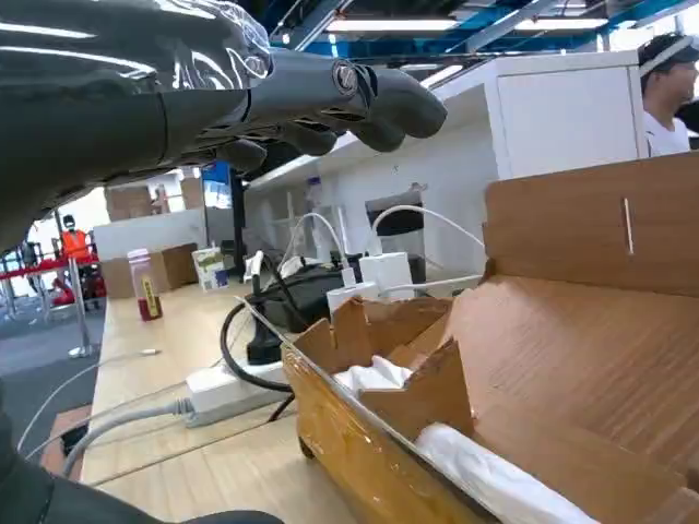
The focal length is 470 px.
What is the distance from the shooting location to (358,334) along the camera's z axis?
28.1 centimetres

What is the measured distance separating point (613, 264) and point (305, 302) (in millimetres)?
370

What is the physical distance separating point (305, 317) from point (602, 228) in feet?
1.230

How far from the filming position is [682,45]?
1599mm

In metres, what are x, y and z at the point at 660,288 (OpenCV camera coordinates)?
(0.132, 0.012, 0.206)

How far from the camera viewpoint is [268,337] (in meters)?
0.384

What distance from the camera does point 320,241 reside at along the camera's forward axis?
1106mm

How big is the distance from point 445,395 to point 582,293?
9.8 centimetres

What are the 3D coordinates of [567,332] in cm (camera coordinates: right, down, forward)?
(9.9, 3.2, 21.9)

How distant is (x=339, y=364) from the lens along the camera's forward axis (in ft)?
0.906

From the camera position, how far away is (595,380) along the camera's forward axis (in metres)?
0.187

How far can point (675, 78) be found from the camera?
1.644m

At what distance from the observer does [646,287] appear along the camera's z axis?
212mm

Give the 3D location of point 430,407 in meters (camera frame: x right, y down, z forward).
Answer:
(0.032, 0.058, 0.187)

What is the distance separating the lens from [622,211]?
211 millimetres
